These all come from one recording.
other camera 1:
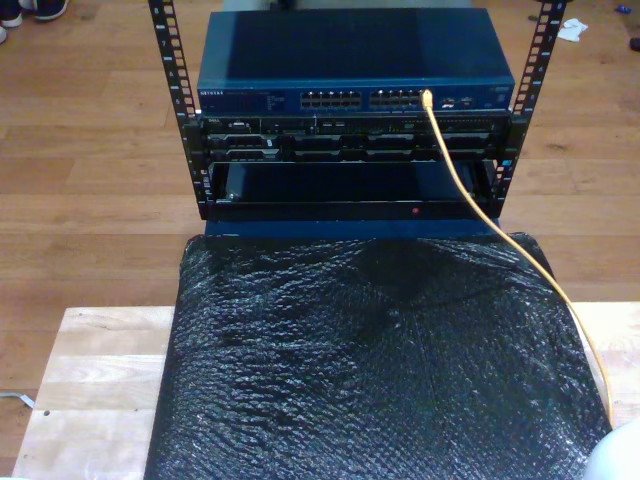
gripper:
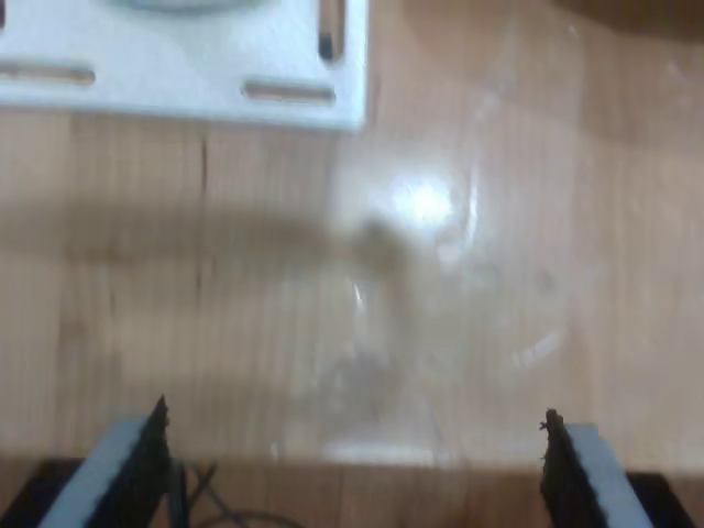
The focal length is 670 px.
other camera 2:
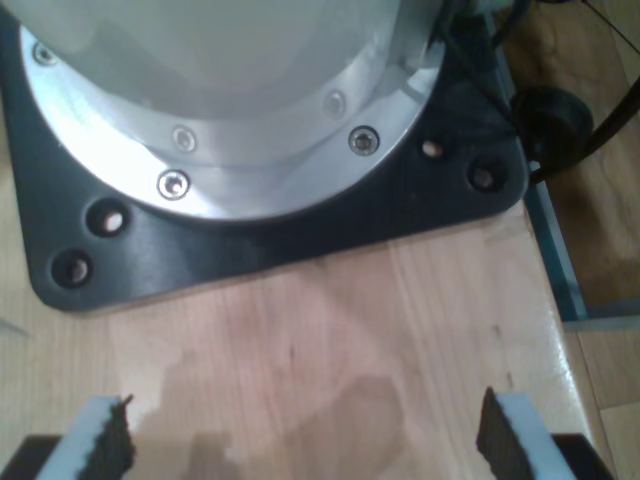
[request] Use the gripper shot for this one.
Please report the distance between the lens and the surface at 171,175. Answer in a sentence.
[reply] Looking through the camera, the surface at 171,175 is about 0.22 m away.
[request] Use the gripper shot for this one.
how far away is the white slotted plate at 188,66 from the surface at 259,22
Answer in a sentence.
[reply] The direct distance between the surface at 259,22 and the white slotted plate at 188,66 works out to 0.03 m.
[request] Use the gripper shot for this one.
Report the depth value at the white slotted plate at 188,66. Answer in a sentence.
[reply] The photo places the white slotted plate at 188,66 at a depth of 0.22 m.
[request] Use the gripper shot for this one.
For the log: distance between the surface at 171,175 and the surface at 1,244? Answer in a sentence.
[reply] The Euclidean distance from the surface at 171,175 to the surface at 1,244 measures 0.06 m.
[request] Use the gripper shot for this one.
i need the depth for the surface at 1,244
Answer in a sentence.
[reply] Seen from the camera, the surface at 1,244 lies at a depth of 0.22 m.
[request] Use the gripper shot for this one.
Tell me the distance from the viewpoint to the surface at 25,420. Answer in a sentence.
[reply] The camera sees the surface at 25,420 at a depth of 0.22 m.
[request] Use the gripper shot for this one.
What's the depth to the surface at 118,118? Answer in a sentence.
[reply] The depth of the surface at 118,118 is 0.22 m.
